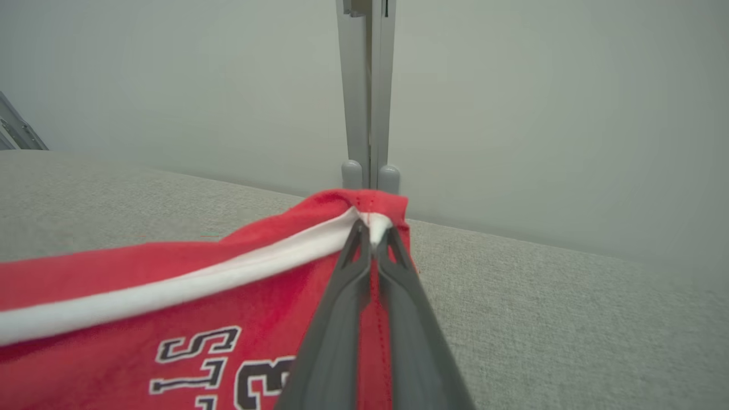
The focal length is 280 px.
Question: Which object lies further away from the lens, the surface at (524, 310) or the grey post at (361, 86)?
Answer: The grey post at (361, 86)

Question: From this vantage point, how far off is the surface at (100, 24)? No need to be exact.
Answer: 48 centimeters

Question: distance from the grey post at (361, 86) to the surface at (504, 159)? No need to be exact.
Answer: 25 centimeters

